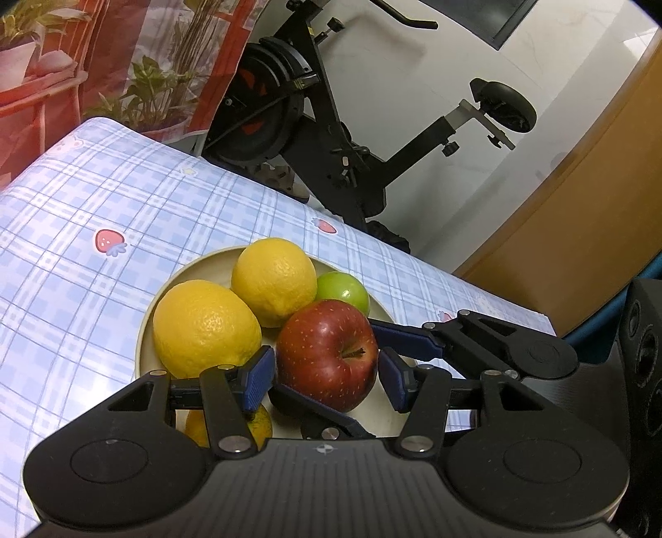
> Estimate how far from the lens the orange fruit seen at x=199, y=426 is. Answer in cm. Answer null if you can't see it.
11.4
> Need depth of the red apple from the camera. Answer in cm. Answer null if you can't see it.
14.1
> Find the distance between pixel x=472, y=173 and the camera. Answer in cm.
102.2
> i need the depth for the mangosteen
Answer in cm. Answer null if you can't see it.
null
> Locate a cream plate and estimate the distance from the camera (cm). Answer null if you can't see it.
x=145, y=335, 14.0 cm
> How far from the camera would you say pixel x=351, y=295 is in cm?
21.1
